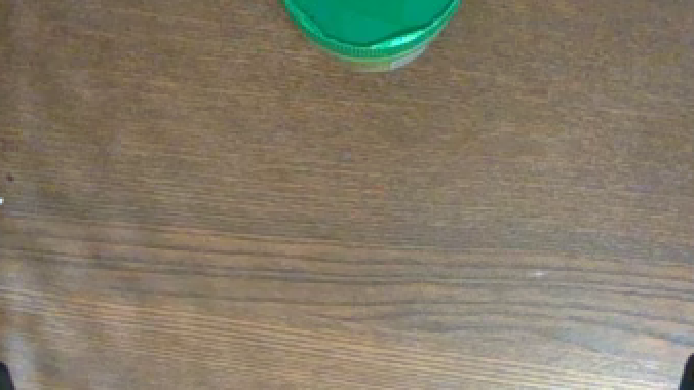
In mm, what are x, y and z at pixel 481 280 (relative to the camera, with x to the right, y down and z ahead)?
(61, 38, 302)

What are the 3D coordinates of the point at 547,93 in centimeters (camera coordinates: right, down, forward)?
(8.9, -4.5, 29.2)

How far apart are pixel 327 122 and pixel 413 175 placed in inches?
1.78

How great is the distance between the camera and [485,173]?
297 millimetres

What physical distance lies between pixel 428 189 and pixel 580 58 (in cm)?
8.9

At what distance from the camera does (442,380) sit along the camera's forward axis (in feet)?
1.01

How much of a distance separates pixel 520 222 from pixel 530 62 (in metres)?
0.07

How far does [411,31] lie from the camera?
0.21 m

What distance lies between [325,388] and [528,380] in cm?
9.2

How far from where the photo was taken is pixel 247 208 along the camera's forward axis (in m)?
0.30

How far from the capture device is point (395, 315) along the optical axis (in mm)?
305

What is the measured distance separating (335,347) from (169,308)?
7.8cm

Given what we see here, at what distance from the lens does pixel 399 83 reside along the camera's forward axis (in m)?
0.29

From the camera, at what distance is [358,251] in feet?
0.99

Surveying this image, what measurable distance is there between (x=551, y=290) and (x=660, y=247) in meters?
0.05

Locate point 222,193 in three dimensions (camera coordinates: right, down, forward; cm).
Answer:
(-5.6, -0.1, 30.3)

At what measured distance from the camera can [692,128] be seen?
0.29 metres

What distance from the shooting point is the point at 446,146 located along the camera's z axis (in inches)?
11.68
